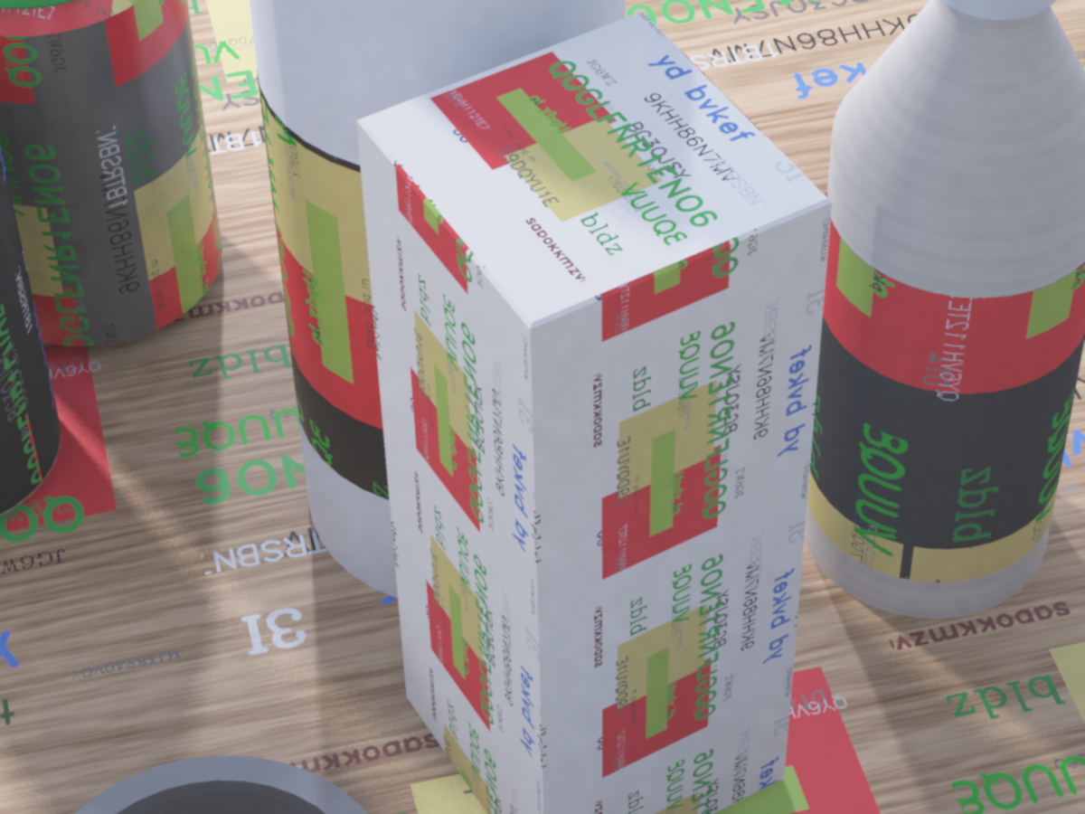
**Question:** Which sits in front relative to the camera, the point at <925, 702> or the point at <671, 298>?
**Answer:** the point at <671, 298>

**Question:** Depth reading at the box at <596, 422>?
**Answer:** 543 mm

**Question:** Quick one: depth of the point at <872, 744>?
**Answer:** 687 mm

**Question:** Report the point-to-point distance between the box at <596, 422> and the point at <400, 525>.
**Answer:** 113 mm

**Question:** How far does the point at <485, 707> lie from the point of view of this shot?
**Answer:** 638 mm

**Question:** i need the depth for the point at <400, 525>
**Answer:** 643 mm

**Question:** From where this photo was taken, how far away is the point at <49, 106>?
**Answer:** 717 mm

